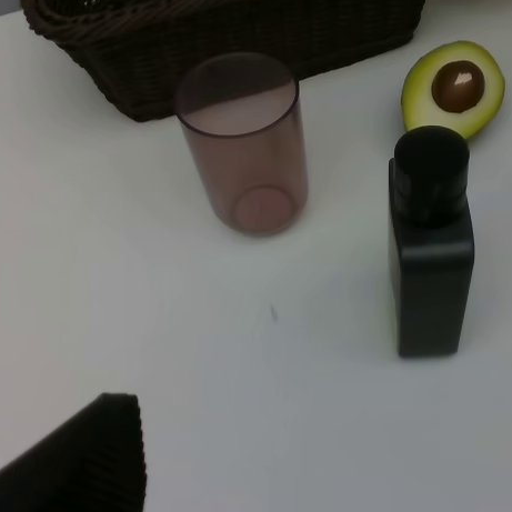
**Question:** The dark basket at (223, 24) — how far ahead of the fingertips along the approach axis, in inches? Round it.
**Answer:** 14 inches.

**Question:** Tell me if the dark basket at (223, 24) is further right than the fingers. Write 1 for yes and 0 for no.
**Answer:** 0

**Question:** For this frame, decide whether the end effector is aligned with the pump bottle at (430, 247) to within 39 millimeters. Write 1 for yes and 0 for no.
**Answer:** 0

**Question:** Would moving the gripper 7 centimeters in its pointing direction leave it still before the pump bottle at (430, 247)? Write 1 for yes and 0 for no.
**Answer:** 1

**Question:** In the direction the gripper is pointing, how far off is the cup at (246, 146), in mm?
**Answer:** 239 millimeters.

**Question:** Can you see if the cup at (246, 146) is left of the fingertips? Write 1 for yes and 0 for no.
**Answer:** 1

